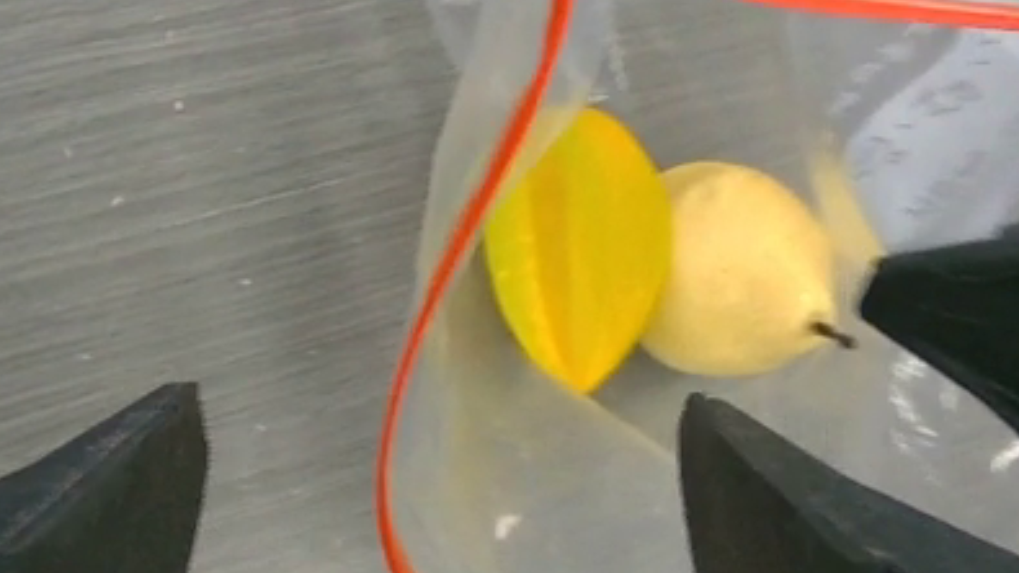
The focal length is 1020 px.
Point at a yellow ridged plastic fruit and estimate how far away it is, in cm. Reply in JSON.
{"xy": [576, 238], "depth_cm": 33.8}
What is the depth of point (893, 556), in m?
0.085
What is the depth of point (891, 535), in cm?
9.1
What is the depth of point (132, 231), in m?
0.362
